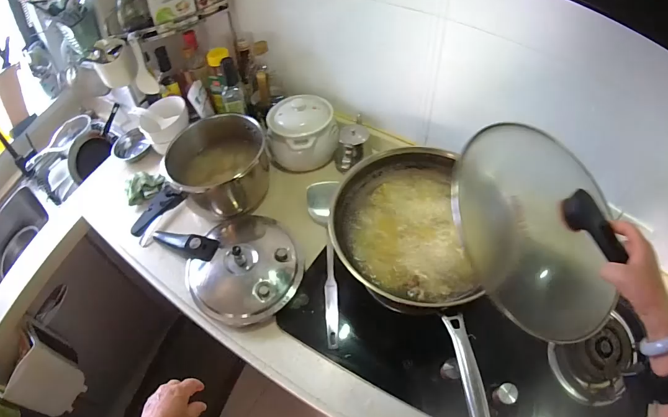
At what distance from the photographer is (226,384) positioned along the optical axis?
124.4cm

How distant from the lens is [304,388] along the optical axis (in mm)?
596

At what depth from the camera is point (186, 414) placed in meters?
0.42

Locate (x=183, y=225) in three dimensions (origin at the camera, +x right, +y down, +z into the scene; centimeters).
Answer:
(-34.4, 3.5, 82.3)

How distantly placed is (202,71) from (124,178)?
354mm

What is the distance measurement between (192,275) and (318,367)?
1.025ft

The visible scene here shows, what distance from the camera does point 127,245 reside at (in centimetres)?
80.5

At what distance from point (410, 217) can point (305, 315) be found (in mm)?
262

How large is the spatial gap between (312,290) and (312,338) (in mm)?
91

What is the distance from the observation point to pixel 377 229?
0.67 meters

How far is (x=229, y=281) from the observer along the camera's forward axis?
0.81 meters

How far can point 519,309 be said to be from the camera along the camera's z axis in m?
0.46

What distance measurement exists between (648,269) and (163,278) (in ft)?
2.75

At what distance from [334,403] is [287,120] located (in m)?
0.59

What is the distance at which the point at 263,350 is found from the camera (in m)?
0.65

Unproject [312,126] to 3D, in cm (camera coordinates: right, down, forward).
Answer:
(-5.0, -18.4, 84.2)

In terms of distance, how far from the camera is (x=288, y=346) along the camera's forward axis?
64.9 centimetres

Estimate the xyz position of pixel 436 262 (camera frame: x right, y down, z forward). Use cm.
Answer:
(17.2, 9.0, 62.2)
